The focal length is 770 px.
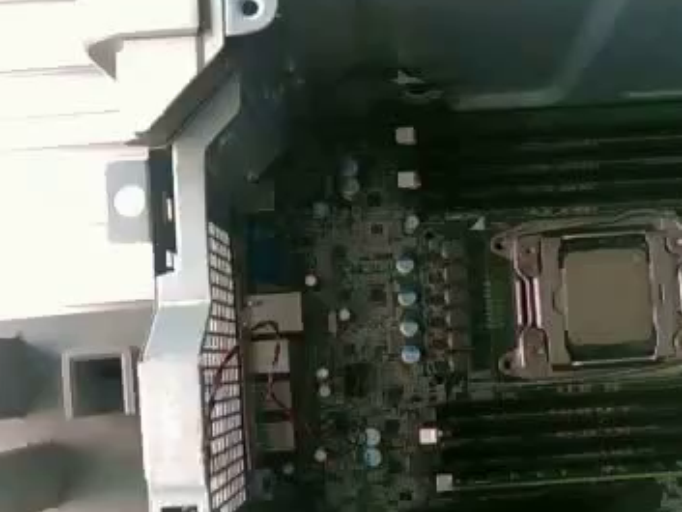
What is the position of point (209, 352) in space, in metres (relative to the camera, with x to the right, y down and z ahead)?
(-0.037, 0.028, 0.221)

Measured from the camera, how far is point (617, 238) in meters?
0.35

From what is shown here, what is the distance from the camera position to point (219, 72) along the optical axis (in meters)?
0.23

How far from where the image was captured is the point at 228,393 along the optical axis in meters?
0.30

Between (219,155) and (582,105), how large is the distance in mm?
183

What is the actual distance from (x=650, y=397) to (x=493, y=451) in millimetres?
77

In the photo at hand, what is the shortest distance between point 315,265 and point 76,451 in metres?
0.15

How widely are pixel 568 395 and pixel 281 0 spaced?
0.21m

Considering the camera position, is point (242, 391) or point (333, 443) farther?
point (333, 443)

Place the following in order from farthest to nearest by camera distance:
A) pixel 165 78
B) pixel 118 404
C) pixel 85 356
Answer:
pixel 118 404 → pixel 85 356 → pixel 165 78

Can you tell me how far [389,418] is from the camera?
0.35 metres

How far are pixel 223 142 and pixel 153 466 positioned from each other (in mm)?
98

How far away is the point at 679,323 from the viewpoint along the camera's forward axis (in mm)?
338

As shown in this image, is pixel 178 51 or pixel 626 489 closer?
pixel 178 51

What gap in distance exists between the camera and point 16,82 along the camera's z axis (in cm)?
40.6

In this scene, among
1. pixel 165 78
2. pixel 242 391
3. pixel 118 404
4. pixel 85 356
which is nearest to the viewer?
pixel 165 78

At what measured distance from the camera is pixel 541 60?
0.31 m

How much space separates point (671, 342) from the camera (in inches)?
13.28

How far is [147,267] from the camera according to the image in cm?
38.8

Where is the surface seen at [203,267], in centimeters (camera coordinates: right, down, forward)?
(-3.9, 0.4, 22.7)

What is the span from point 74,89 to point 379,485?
0.25 metres

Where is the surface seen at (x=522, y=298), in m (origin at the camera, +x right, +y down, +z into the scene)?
(0.084, 0.020, 0.347)

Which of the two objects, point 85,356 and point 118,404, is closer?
point 85,356
